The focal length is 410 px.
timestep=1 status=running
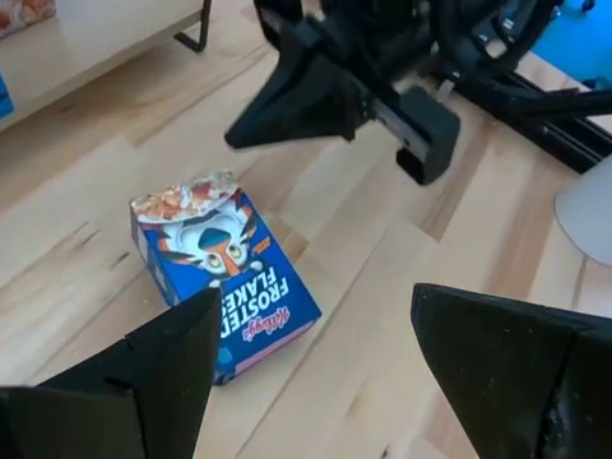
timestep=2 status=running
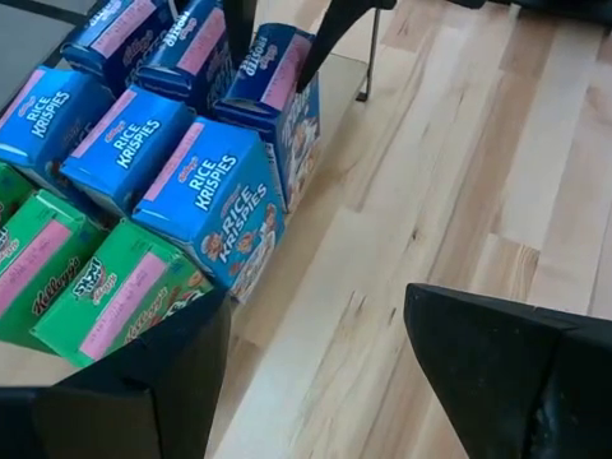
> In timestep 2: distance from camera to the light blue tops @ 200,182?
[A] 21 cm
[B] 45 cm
A
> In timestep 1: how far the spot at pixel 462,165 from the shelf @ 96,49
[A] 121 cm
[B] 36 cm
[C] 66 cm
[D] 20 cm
B
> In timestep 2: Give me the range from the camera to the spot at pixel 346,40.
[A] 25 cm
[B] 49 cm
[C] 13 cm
B
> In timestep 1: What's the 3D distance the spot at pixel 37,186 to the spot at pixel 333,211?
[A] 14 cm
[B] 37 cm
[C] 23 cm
C
